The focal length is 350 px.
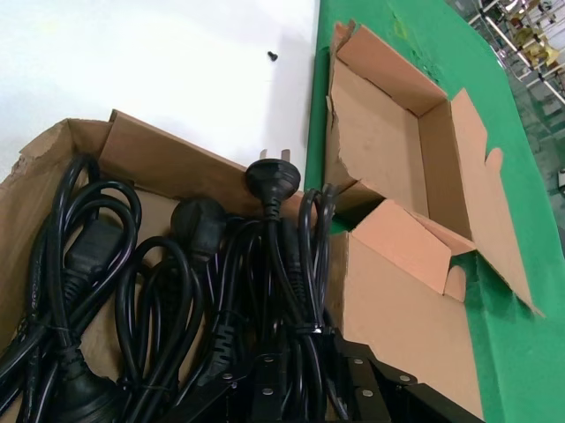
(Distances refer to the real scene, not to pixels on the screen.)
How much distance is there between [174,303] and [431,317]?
269 mm

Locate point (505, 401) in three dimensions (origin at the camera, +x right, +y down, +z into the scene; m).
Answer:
(0.251, 0.214, 0.389)

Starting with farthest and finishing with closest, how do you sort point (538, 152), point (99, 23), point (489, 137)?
1. point (538, 152)
2. point (489, 137)
3. point (99, 23)

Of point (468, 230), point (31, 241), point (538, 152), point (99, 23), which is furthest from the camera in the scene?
point (538, 152)

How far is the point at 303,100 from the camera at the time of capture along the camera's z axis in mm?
402

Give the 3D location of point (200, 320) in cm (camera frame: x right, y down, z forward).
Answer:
(-5.0, 6.4, 20.7)

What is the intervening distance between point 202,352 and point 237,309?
0.036 meters

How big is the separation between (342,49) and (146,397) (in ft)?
1.427

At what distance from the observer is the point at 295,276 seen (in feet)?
0.529

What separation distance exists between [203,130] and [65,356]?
20.4 centimetres

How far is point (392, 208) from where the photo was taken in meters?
0.314

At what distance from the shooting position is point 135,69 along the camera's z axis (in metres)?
0.293

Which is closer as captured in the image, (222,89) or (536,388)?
(222,89)

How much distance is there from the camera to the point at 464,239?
368 mm

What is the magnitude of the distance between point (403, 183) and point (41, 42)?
0.391 meters

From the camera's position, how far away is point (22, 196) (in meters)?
0.180

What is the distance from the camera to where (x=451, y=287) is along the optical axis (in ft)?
1.315

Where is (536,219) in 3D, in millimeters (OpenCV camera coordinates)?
(467, 12, 634)

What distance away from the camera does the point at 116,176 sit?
0.772 feet

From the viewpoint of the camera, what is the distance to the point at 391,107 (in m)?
0.497

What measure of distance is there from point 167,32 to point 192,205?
201 mm

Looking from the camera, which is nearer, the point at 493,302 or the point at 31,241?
the point at 31,241

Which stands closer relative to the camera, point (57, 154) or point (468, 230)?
point (57, 154)
